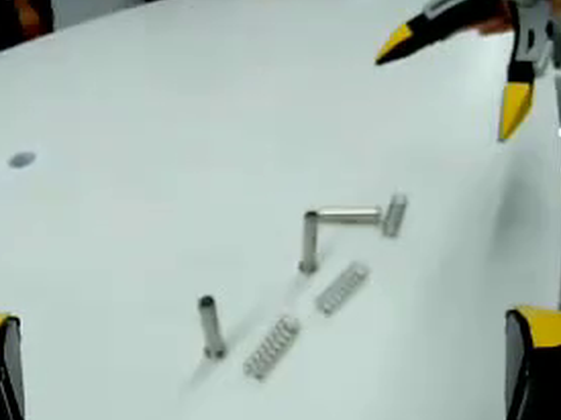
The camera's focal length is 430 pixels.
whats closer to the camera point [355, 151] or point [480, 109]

point [355, 151]

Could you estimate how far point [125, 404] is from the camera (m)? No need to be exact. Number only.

0.26

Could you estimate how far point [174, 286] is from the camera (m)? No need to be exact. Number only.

0.34

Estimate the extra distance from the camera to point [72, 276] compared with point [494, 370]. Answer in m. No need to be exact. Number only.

0.07

